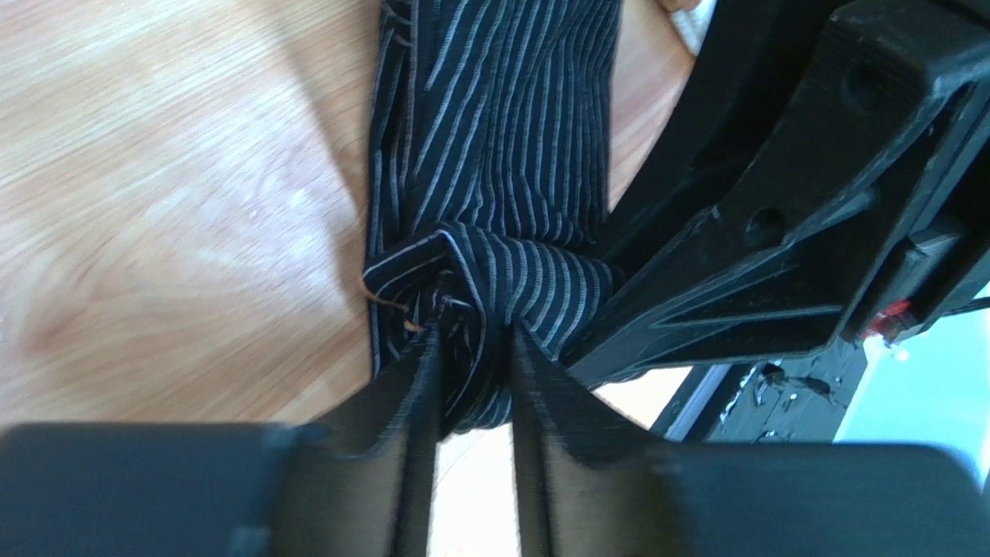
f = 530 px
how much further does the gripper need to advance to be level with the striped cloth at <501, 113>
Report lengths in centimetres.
6.1
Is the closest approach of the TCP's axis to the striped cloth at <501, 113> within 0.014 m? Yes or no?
no
